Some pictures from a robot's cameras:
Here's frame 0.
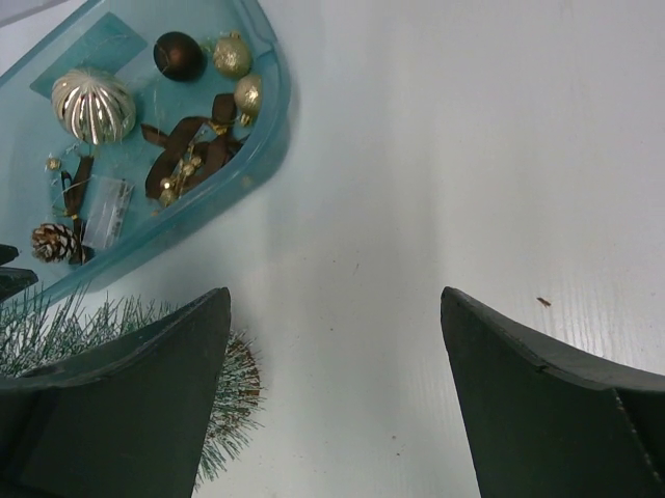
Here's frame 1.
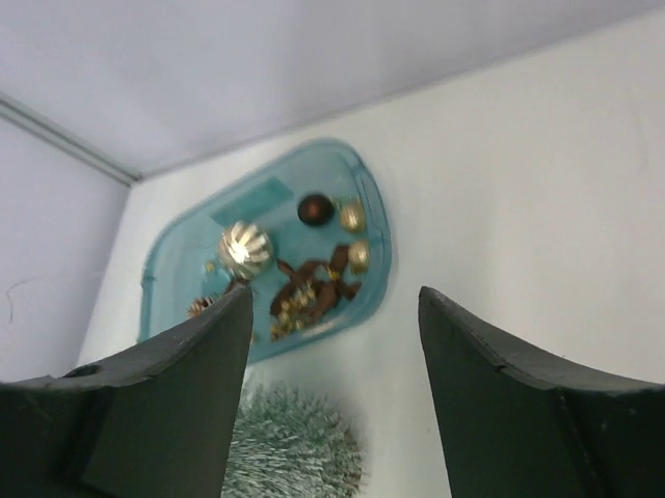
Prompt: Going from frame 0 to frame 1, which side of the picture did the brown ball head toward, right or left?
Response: Right

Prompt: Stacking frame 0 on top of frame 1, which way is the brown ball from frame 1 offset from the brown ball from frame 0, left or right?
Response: Right

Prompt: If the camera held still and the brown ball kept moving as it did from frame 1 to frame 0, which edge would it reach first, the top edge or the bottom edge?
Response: The top edge

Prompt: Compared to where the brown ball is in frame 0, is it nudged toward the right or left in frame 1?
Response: Right

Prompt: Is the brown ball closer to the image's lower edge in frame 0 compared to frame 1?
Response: No

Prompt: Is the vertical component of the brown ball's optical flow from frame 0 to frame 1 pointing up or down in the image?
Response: Down

